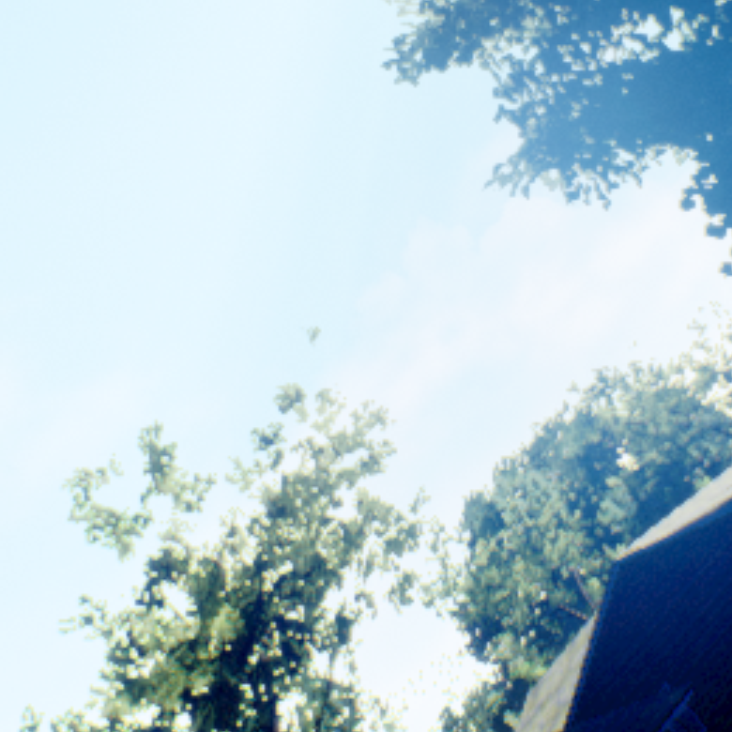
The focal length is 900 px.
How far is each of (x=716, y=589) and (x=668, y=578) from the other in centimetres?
142

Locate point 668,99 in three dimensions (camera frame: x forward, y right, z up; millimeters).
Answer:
(27647, 9932, 8752)

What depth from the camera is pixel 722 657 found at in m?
26.8

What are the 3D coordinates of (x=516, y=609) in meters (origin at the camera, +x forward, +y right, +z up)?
(75.20, 12.21, -18.22)

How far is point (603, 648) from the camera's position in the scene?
29.3 meters

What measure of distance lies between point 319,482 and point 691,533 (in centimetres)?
1125

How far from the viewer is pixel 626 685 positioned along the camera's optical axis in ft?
95.2

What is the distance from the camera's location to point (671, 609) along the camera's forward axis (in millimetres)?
27530

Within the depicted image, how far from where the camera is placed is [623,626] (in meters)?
28.7

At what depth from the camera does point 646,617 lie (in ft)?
92.3

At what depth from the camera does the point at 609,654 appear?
95.8 feet

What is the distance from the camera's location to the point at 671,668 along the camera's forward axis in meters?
27.9

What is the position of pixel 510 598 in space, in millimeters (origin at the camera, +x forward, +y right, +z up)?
(80960, 12681, -18713)

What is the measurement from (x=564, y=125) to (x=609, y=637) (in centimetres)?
1591

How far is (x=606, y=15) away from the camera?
26.2m
